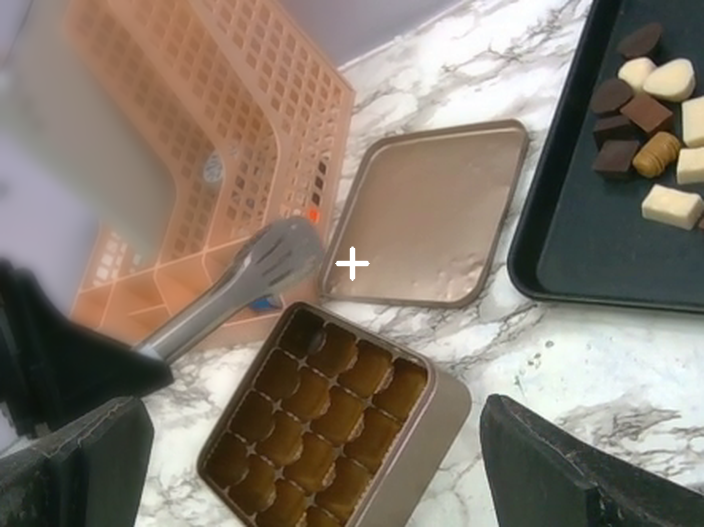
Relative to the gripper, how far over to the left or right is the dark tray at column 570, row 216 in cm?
19.1 right

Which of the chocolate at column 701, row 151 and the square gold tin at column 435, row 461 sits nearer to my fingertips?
square gold tin

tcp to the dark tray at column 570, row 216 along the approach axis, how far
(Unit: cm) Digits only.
30.2

